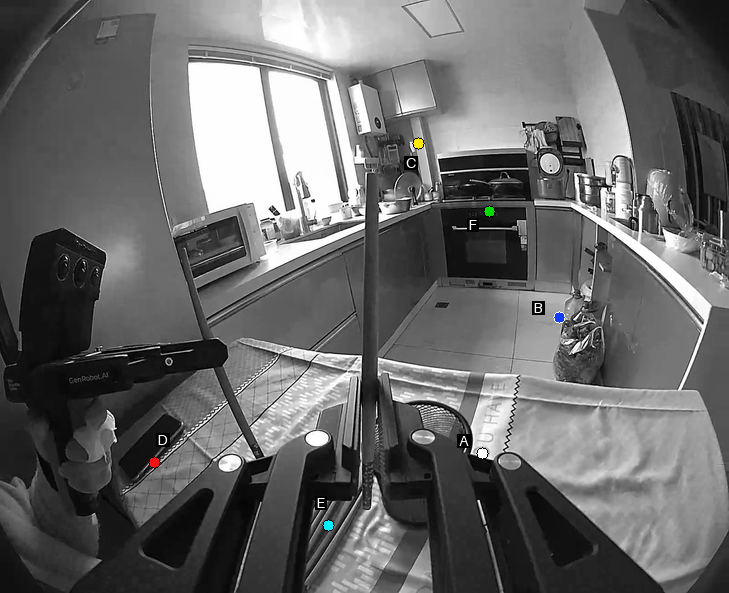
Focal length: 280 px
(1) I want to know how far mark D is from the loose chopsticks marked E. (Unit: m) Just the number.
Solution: 0.31
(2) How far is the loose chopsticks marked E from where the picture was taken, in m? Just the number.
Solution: 0.23
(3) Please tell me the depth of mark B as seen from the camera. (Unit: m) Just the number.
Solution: 1.71
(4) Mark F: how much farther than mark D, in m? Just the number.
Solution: 1.75
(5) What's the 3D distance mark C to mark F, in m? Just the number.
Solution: 1.12
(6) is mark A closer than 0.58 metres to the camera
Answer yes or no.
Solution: yes
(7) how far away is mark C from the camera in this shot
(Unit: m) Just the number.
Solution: 2.47
